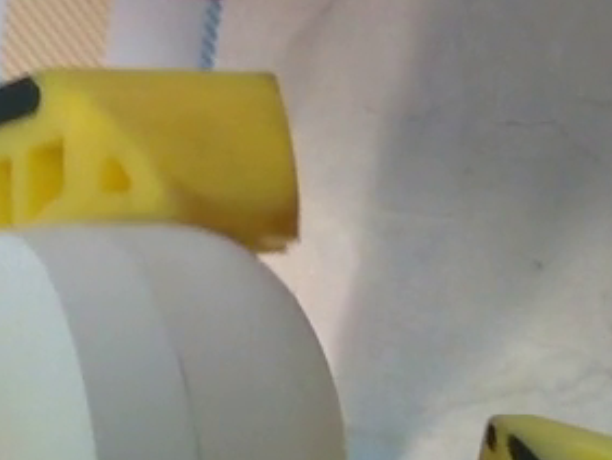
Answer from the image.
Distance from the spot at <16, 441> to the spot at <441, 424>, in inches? My estimate is 14.8 inches.
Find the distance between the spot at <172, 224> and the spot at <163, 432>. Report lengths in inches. approx 1.0 inches
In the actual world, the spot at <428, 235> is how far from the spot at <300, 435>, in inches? Somewhere around 14.9 inches.
